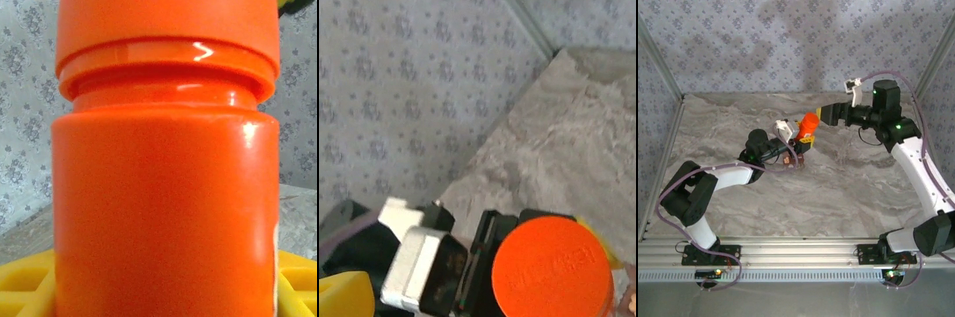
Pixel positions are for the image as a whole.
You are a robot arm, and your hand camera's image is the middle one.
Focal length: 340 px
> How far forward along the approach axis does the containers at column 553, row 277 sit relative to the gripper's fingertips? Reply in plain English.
Depth-wise, along the approach, the containers at column 553, row 277 lies in front of the fingers by 4 centimeters.
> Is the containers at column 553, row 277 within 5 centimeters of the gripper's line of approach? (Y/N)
Y
